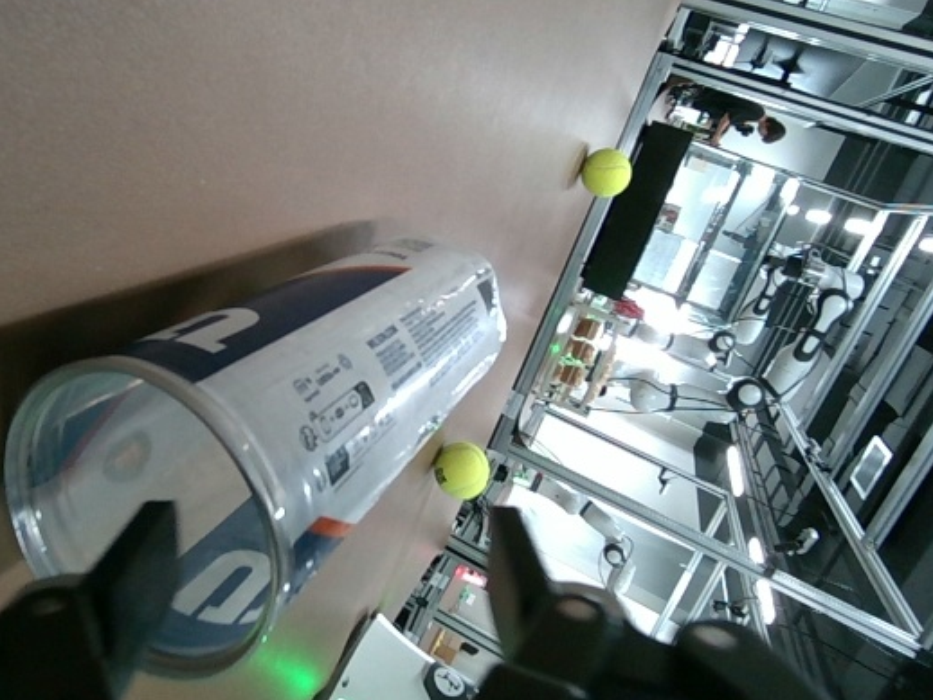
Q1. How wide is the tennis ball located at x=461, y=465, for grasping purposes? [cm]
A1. 6.5 cm

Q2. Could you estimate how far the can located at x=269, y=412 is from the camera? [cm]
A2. 15.0 cm

